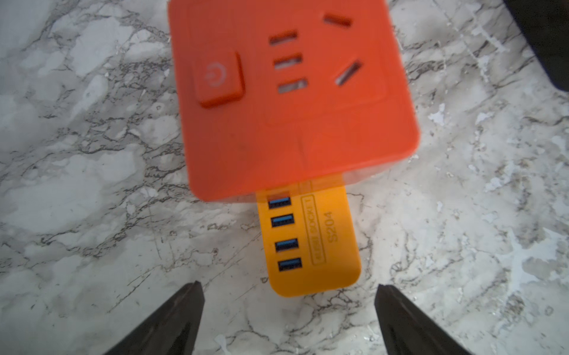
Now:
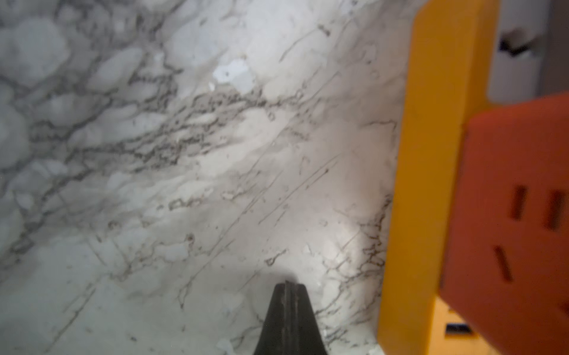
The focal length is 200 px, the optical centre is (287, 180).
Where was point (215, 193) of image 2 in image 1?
[237, 224]
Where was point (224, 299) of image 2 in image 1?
[228, 302]
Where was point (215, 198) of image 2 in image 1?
[236, 227]
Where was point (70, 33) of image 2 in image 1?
[181, 124]
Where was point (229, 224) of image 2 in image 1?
[241, 246]
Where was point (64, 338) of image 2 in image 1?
[122, 304]
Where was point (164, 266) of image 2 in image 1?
[195, 267]
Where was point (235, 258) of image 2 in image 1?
[241, 272]
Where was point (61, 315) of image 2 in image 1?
[125, 288]
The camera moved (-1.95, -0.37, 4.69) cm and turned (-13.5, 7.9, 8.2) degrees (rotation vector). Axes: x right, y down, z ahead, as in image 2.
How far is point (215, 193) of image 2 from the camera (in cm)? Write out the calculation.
In image 1: (237, 224)
Lens distortion: small
Without the rotation = (237, 224) rotated by (13.5, -7.9, -8.2) degrees = (212, 186)
Shift in y = 186 - 193 = -7 px, too small to triangulate
Depth by eye ≈ 9.1 cm
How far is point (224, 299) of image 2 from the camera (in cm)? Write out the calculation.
In image 1: (228, 302)
Lens distortion: small, but non-square pixels can throw off triangulation
Depth by eye ≈ 9.7 cm
